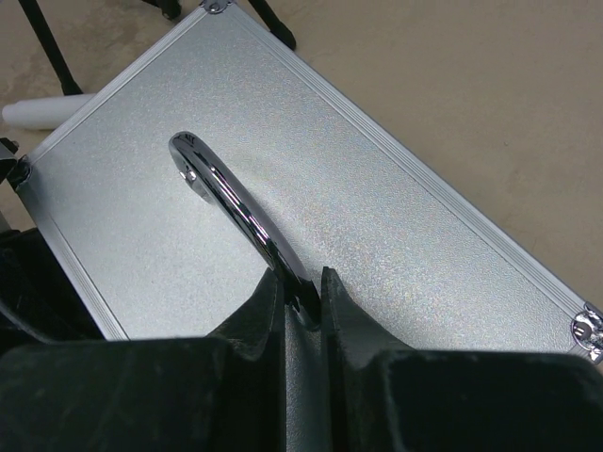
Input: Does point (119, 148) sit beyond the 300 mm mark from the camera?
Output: Nope
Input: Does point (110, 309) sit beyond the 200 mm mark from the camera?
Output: Nope
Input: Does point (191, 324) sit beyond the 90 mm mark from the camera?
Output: Yep
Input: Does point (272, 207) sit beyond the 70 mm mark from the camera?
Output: Yep
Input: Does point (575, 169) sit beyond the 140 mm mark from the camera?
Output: Yep
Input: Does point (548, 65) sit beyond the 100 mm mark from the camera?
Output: Yep
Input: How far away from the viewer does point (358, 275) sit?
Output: 151 mm
